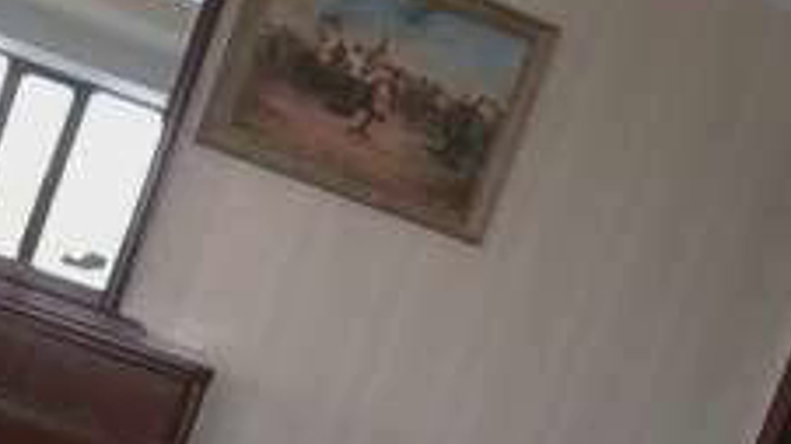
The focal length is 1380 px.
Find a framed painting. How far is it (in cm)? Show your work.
Position in the image: (379, 85)
Edges: (235, 28), (520, 134)
Size in the image = √((520 − 235)² + (134 − 28)²) = 304 px
Physical size ≈ 78.1 cm
Distance = focal length × physical size / size in the image = 1380 × 78.1 / 304 = 354.5 cm
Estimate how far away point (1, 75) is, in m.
3.337
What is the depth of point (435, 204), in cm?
355.8
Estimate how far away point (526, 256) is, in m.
3.620
